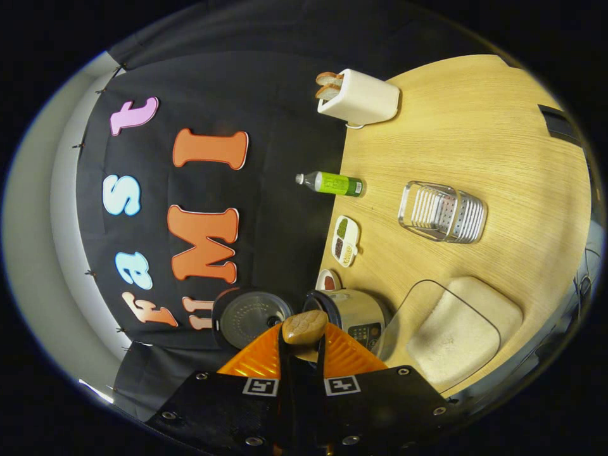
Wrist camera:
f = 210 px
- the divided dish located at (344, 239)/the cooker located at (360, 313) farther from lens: The divided dish.
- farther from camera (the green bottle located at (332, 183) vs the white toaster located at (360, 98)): The green bottle.
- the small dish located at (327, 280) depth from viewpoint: 78.0 centimeters.
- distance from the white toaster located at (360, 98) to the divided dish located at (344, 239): 50.4 centimeters.
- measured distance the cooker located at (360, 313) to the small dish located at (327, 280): 43.0 centimeters.
